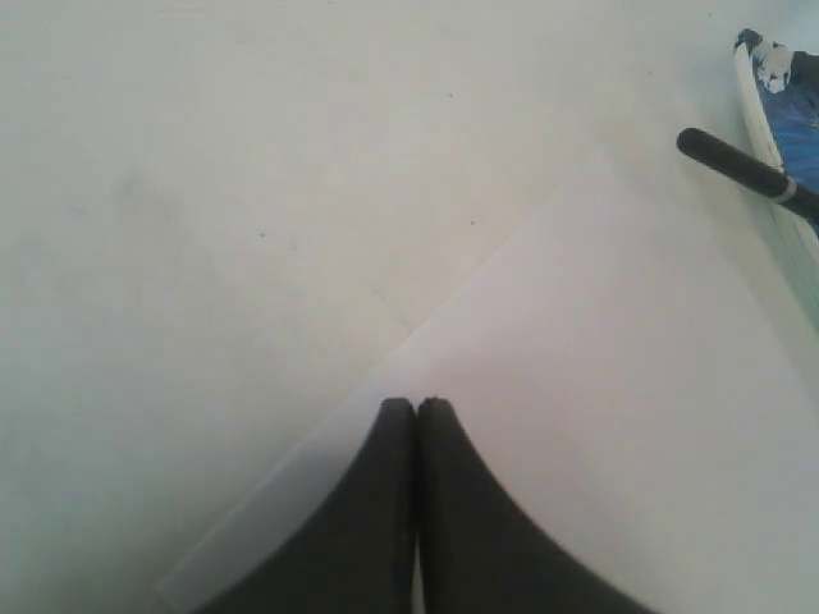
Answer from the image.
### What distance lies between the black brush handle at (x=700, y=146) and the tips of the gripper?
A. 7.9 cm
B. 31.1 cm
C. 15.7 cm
C.

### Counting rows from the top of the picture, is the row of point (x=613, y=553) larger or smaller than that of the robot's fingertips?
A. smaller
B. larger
B.

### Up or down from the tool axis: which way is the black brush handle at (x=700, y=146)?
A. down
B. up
B.

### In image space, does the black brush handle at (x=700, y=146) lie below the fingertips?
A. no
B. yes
A.

